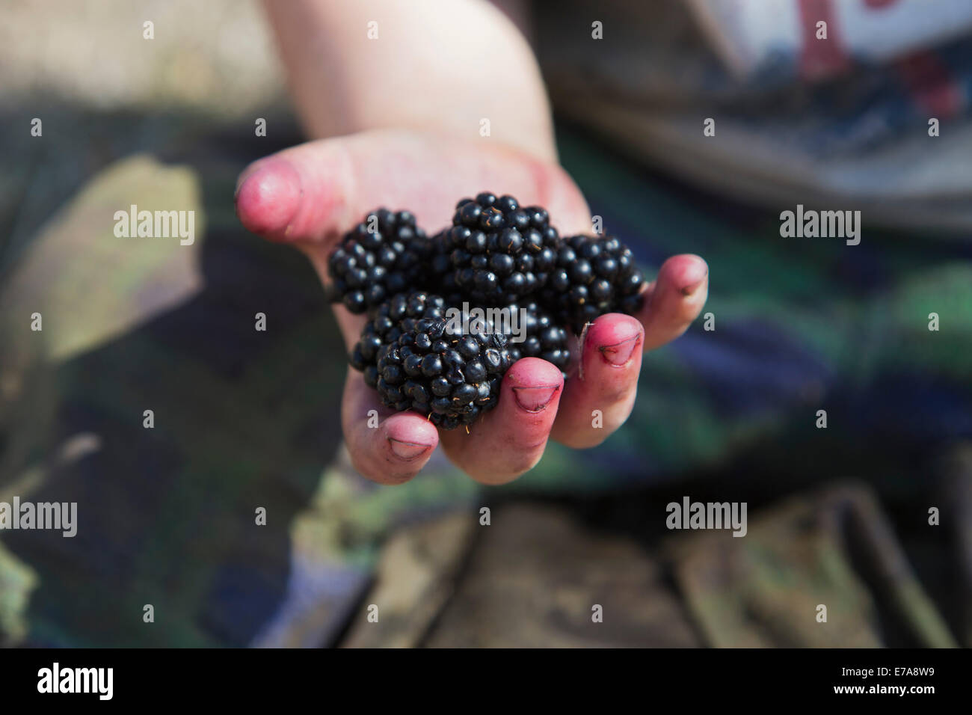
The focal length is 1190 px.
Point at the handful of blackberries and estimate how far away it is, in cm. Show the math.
Pixel: (470, 301)
Opposite edges: (333, 301), (637, 268)
Size in the image = sqrt((637 - 333)**2 + (301 - 268)**2) = 306 px
True size ~ 5.4 cm
Distance from the camera = focal length * true size / size in the image = 1190 * 5.4 / 306 = 21.0 cm
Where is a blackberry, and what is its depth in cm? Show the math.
Pixel: (441, 369)
Opposite edges: (377, 362), (502, 378)
Size in the image = sqrt((502 - 377)**2 + (378 - 362)**2) = 126 px
True size ~ 2.1 cm
Distance from the camera = focal length * true size / size in the image = 1190 * 2.1 / 126 = 19.8 cm
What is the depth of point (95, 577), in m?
0.26
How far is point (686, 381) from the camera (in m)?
0.28
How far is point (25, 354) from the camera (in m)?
0.28
